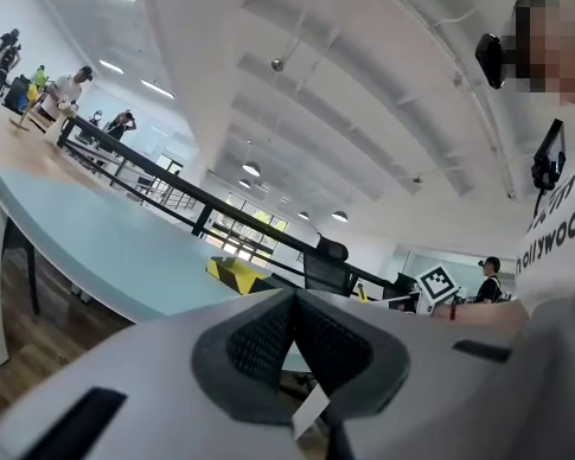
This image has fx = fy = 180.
### Which lies at a shorter distance from the camera: pixel [196, 237] or pixel [248, 221]?
Comparing how far pixel [196, 237] and pixel [248, 221] are from the camera, the nearer is pixel [196, 237].

### Which lies at a shorter distance from the camera: pixel [294, 244] or pixel [370, 149]?
Comparing how far pixel [294, 244] and pixel [370, 149] are from the camera, the nearer is pixel [294, 244].

### Which lies at a shorter distance from the camera: pixel [333, 70] or pixel [344, 269]?
Comparing how far pixel [333, 70] and pixel [344, 269] are from the camera, the nearer is pixel [344, 269].

### What distance separates pixel [339, 153] from the camera? (in m)
The z-distance from the camera to pixel [339, 153] is 4.19 m.

### What's the spatial distance between pixel [294, 244] and pixel [333, 70]? (in m)
Pixel [294, 244] and pixel [333, 70] sit about 2.88 m from each other.

